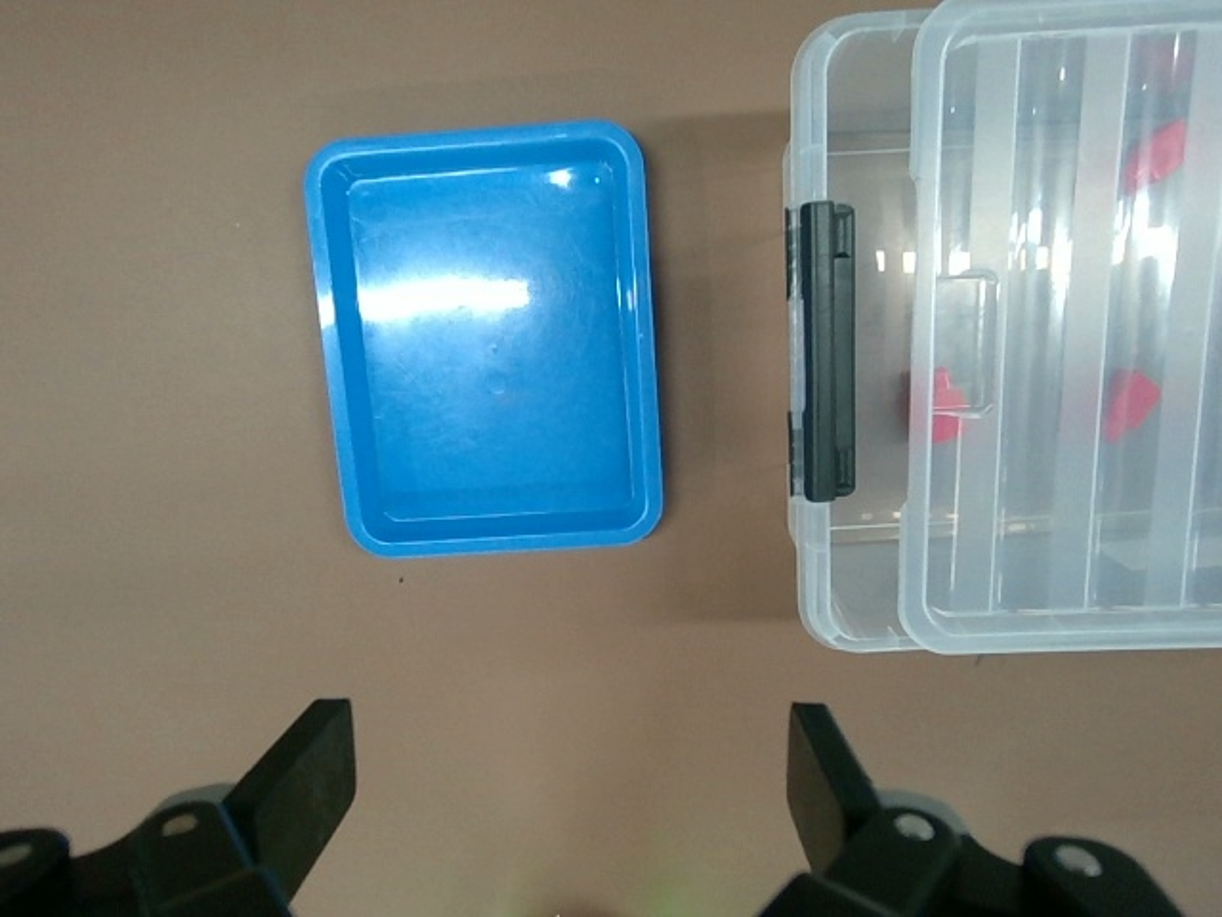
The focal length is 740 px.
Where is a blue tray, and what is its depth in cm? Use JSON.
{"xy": [482, 256], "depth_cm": 60.1}
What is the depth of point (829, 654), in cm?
65.8
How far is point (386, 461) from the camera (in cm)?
63.0
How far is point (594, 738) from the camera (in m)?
0.67
